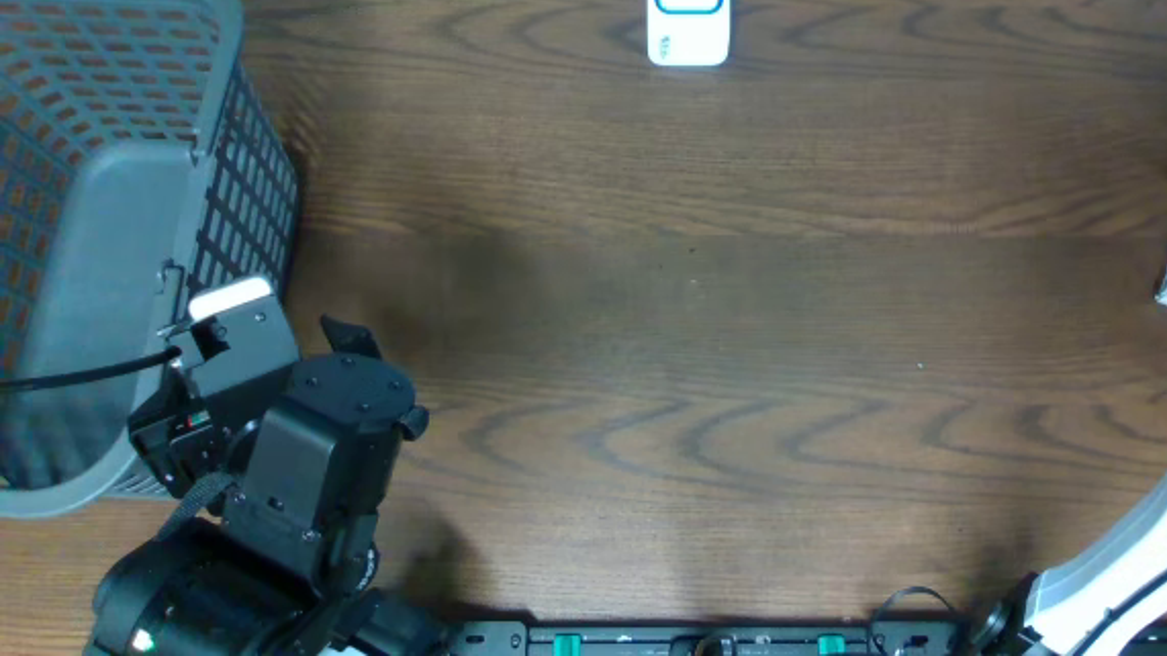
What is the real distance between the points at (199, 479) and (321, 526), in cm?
14.4
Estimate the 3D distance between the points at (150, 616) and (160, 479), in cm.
16.6
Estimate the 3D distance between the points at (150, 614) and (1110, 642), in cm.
59.6
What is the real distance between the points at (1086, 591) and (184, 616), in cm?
55.1
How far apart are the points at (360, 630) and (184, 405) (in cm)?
25.2
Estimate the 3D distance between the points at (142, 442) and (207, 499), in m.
0.048
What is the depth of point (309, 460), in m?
0.406
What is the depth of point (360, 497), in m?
0.442
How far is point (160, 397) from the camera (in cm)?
53.2
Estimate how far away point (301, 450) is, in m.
0.406
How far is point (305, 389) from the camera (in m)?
0.425
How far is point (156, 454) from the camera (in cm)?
52.4
